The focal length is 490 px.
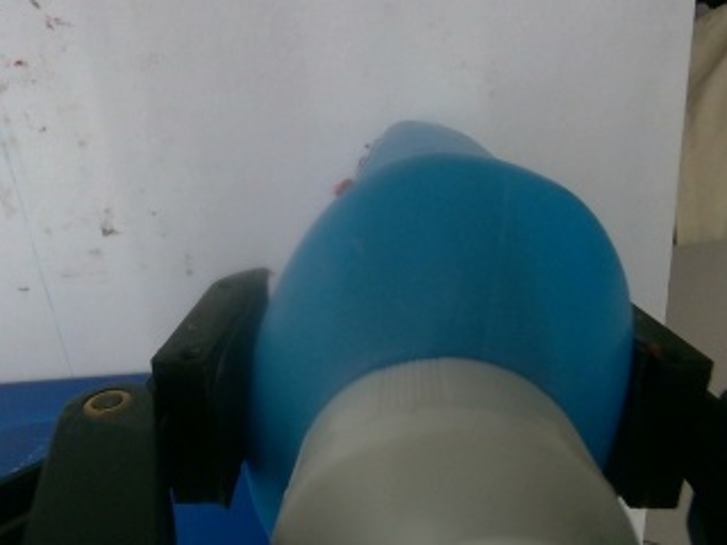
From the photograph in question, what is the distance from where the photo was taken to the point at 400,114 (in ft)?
0.660

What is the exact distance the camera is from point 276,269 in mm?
223

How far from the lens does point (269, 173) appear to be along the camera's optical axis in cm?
21.1

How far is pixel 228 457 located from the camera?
78 mm

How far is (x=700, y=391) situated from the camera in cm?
7.5

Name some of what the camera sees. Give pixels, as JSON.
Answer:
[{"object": "translucent blue plastic bottle", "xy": [444, 307]}]

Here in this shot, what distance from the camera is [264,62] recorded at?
0.198 meters

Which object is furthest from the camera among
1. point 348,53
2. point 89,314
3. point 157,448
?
point 89,314

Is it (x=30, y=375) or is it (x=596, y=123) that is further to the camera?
(x=30, y=375)

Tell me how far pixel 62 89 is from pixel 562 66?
20.5cm

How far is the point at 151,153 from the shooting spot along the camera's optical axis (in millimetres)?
211

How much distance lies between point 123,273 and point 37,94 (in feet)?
0.275

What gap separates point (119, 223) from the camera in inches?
8.68

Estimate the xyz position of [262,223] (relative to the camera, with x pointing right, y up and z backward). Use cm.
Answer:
(-4.5, 2.1, -21.7)

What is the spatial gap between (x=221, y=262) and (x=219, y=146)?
5.1cm

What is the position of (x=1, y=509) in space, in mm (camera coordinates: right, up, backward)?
(-48, -31, -64)

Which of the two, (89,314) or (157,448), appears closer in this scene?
(157,448)

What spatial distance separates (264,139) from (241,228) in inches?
1.57
